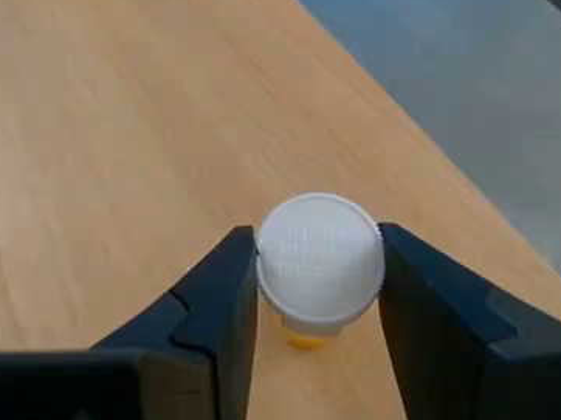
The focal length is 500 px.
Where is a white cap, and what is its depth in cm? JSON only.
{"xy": [321, 262], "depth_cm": 9.7}
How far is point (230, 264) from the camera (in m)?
0.085
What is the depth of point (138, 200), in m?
0.171
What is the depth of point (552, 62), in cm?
146.0
